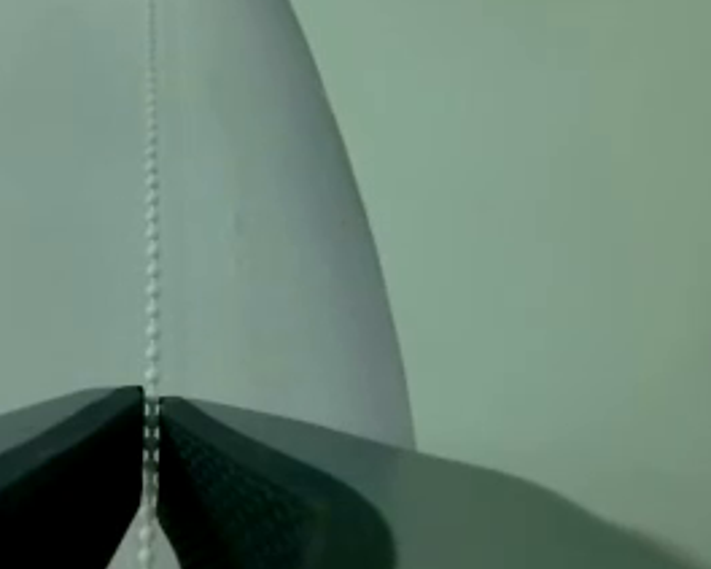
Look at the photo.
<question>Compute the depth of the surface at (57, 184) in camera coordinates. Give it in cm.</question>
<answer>12.0 cm.</answer>
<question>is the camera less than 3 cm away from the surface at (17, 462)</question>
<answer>No.</answer>
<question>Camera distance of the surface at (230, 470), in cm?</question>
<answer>8.5 cm.</answer>
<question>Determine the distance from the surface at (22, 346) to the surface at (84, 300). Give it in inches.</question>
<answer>1.1 in.</answer>
